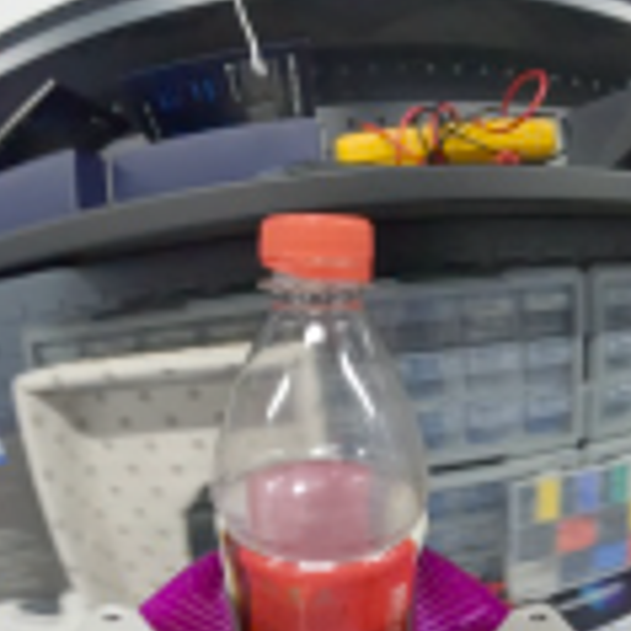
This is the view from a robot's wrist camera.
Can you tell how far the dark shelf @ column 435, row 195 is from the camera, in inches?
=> 10.2 inches
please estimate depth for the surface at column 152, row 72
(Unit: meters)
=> 0.393 meters
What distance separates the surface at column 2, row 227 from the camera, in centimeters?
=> 32.5 centimeters
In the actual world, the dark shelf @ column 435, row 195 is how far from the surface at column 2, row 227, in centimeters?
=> 33.9 centimeters
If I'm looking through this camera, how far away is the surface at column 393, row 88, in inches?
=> 20.7 inches
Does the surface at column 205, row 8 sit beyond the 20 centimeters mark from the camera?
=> yep
